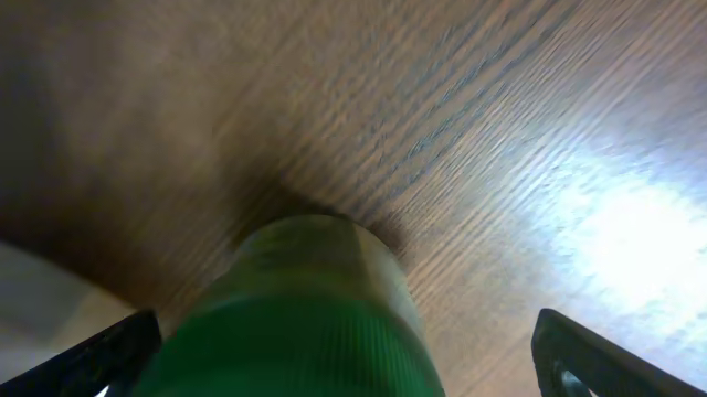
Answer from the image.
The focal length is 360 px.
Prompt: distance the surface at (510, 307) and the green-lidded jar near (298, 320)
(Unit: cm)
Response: 10.8 cm or so.

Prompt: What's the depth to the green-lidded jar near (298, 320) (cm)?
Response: 6.2 cm, roughly.

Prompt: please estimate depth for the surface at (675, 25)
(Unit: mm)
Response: About 118 mm.

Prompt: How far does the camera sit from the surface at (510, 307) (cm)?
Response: Maybe 14.0 cm.

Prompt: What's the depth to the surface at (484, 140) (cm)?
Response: The camera is 12.6 cm from the surface at (484, 140).

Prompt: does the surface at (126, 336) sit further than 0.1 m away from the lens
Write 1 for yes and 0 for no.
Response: 0

